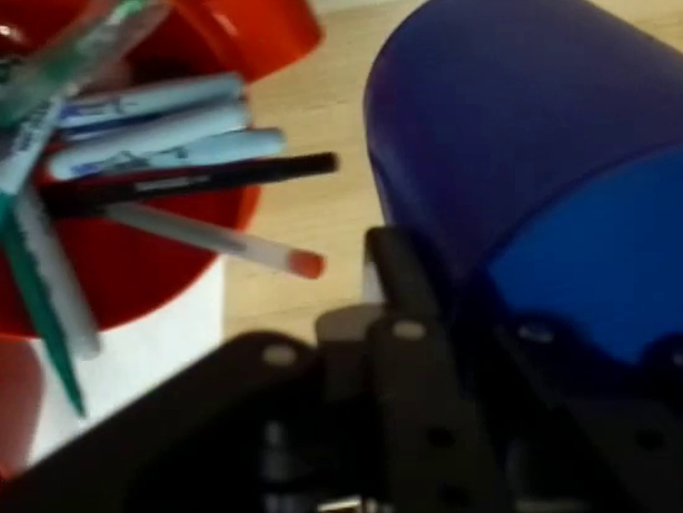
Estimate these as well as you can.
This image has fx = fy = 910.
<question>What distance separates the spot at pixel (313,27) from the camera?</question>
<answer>275 mm</answer>
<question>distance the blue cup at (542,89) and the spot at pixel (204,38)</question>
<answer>139 mm</answer>
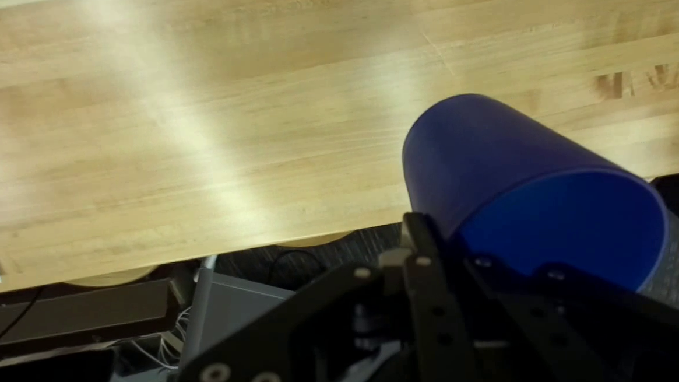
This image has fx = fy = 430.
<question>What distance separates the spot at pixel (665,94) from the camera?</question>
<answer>378 mm</answer>
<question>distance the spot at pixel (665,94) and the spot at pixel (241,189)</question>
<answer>397 mm</answer>
